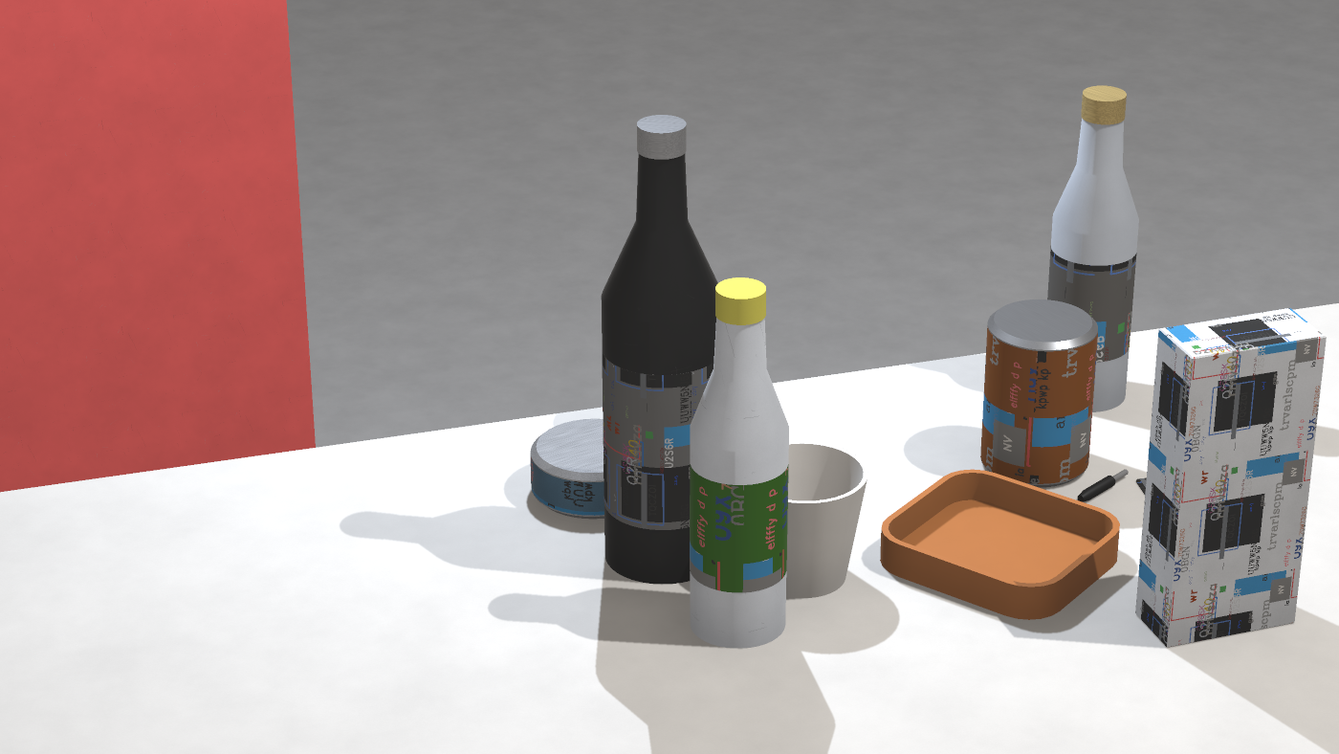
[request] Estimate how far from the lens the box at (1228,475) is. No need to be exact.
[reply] roughly 6 ft
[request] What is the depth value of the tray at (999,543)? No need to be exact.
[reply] roughly 6 ft
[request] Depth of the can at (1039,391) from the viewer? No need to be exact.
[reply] roughly 6 ft
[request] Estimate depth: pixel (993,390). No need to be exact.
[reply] roughly 6 ft
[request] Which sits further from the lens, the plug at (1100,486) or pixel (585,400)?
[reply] pixel (585,400)
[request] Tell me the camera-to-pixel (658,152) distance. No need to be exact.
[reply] roughly 6 ft
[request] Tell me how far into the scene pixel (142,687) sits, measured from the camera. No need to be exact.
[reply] roughly 6 ft
